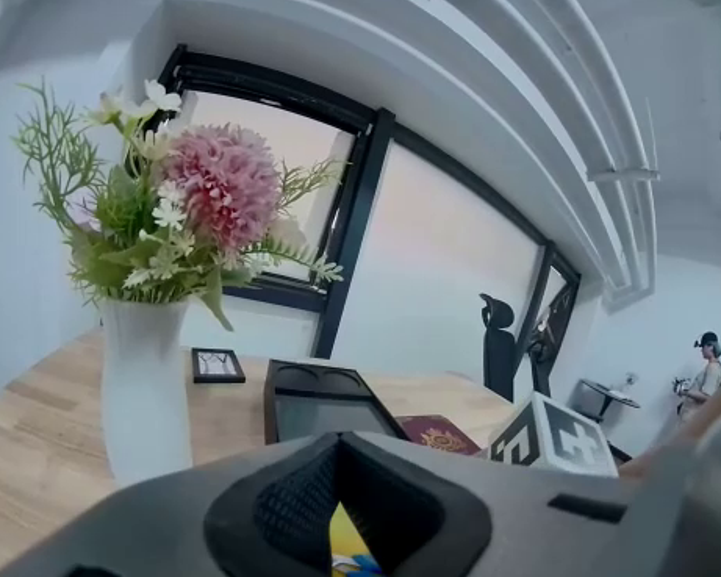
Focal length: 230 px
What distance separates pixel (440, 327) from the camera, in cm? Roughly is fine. 137 cm.
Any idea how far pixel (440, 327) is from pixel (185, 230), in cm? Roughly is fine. Roughly 141 cm.
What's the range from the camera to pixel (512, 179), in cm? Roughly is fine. 124 cm from the camera.
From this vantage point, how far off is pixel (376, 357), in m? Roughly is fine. Roughly 1.19 m from the viewpoint.
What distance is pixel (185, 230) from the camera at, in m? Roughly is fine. 0.09 m.
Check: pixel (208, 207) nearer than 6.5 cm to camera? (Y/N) N.
